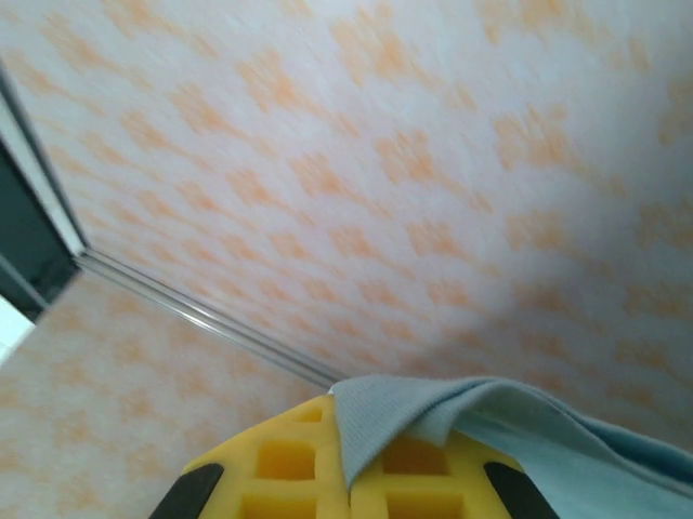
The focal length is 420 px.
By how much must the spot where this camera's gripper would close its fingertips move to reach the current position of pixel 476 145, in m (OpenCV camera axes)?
(0.090, -0.115, 0.210)

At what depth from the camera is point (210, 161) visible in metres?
0.435

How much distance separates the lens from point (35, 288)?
216.3cm

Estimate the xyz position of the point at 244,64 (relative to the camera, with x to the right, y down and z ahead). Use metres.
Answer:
(-0.081, -0.146, 0.321)

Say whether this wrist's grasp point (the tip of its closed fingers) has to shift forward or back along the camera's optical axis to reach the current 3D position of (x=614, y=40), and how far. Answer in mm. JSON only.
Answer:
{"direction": "forward", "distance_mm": 127}

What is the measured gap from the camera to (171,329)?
77.9 cm

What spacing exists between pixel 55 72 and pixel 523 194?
445mm

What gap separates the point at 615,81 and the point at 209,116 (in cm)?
31.3

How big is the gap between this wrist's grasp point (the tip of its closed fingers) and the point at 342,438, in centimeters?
2.4

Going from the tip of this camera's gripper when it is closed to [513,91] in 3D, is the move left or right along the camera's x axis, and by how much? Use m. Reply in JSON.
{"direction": "right", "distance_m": 0.101}

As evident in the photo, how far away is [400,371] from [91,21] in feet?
1.970

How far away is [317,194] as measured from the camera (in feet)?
1.361

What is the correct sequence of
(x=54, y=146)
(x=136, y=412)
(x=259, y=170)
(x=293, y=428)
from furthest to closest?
(x=136, y=412), (x=54, y=146), (x=259, y=170), (x=293, y=428)

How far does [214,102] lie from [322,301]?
1.033 ft

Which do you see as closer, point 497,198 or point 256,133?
point 497,198

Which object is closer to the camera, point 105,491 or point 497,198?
point 497,198

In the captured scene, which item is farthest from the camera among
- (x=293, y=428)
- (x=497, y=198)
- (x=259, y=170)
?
(x=259, y=170)

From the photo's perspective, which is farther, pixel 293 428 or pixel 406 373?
pixel 406 373

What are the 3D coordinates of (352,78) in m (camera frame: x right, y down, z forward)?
(0.001, -0.125, 0.296)

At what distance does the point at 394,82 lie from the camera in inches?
11.32

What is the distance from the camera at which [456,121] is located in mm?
294

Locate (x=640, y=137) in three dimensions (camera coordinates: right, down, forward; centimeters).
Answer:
(17.6, -7.2, 25.4)

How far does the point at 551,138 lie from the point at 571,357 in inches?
11.66

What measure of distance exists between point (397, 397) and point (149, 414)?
76.1 cm

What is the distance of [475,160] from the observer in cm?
31.3

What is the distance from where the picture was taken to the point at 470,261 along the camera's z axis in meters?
0.409

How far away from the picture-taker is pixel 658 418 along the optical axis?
0.502 metres
